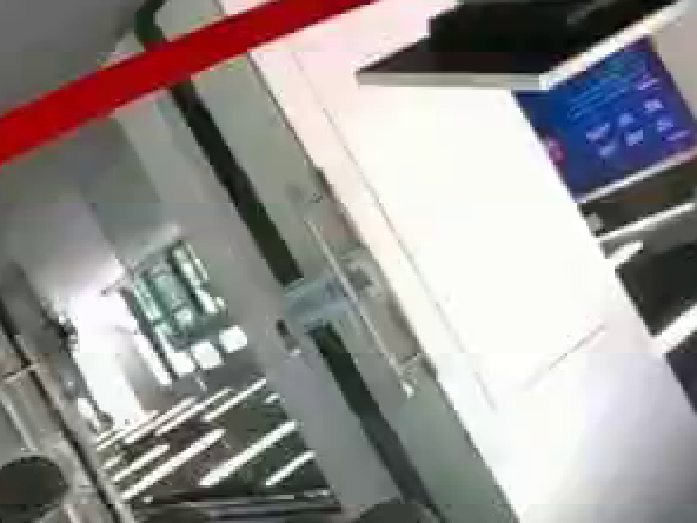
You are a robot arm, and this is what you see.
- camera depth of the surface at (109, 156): 422 cm.
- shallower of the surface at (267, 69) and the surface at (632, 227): The surface at (267, 69).
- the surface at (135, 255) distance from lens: 419 cm.
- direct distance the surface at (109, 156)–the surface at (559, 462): 218 cm.
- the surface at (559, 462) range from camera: 330 cm.
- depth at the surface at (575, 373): 345 cm.
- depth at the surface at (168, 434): 409 cm.
